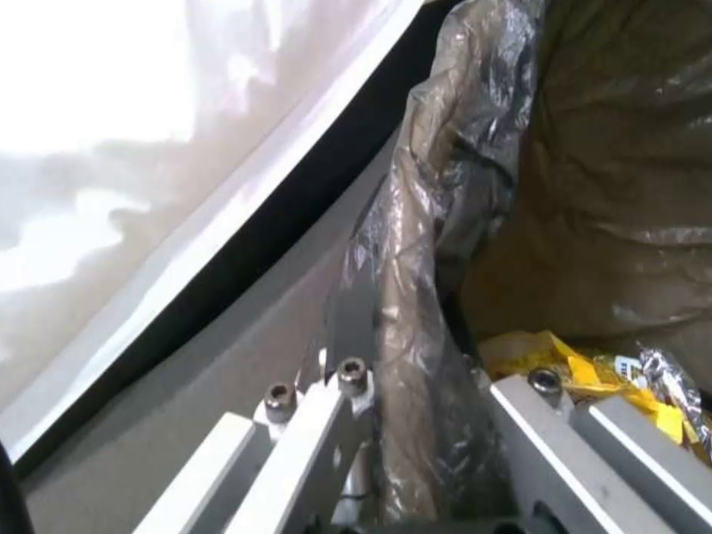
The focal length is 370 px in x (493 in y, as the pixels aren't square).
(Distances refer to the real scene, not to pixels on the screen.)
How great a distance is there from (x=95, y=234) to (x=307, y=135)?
19.7 centimetres

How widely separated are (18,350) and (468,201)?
33.7 centimetres

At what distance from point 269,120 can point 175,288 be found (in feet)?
0.492

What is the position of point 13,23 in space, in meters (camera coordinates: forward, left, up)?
(0.219, 0.204, 0.108)

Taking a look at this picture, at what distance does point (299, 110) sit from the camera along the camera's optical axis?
0.364 metres

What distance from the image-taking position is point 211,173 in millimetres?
326

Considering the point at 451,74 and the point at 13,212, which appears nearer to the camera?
the point at 451,74

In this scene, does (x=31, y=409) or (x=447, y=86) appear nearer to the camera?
(x=447, y=86)

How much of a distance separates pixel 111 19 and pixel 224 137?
0.099 m

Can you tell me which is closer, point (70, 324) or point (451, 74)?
point (451, 74)

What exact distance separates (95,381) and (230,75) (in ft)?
0.833

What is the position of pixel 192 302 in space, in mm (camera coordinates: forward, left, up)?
(383, 169, -27)

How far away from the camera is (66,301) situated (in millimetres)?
288

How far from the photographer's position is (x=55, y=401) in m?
0.321

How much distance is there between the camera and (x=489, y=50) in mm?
133

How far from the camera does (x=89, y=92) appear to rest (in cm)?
24.7

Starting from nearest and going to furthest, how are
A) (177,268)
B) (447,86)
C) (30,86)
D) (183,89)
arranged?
(447,86) → (30,86) → (183,89) → (177,268)

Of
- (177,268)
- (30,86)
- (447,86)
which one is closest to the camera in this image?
(447,86)

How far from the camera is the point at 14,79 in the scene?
0.225 m

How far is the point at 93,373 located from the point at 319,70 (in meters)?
0.297

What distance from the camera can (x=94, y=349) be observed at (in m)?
0.323

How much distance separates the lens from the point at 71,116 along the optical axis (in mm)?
246

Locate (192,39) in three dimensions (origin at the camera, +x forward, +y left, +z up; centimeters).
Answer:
(27.5, 12.2, 12.7)
